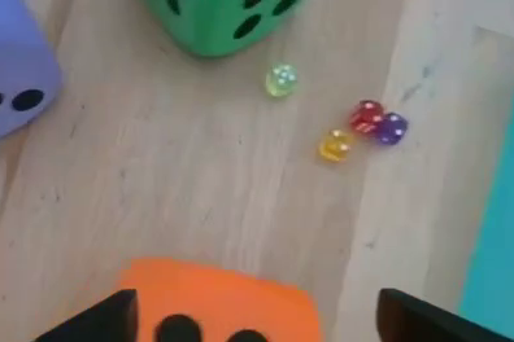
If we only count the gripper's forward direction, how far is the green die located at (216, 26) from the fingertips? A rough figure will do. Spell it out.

thirteen centimetres

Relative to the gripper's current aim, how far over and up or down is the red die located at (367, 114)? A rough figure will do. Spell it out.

right: seven centimetres, up: four centimetres

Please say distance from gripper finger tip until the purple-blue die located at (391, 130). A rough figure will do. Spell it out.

seventeen centimetres

